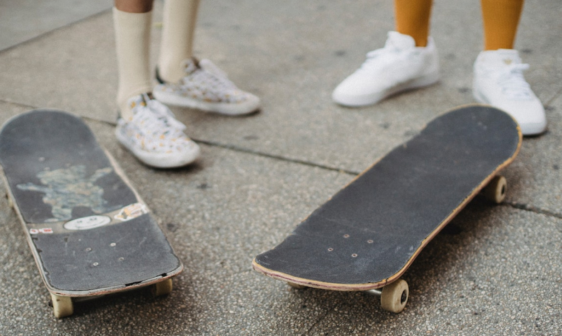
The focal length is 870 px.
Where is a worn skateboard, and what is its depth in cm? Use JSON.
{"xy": [399, 206], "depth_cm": 154.9}
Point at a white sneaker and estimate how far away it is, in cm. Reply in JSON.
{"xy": [206, 91], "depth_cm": 204.1}
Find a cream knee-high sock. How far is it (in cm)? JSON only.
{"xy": [132, 55], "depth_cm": 184.8}
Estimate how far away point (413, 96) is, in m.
2.131
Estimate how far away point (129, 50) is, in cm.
184.2
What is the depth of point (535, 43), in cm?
239.1
